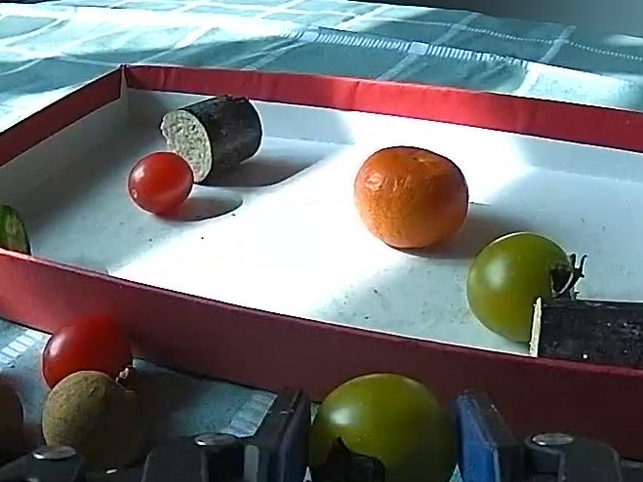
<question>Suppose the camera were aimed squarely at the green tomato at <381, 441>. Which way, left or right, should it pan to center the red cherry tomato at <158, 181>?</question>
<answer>Left.</answer>
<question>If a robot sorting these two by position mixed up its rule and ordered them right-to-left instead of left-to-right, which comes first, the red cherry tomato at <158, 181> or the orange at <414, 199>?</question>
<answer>The orange.</answer>
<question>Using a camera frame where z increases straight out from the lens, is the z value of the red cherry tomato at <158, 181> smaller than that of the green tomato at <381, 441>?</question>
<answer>No.</answer>
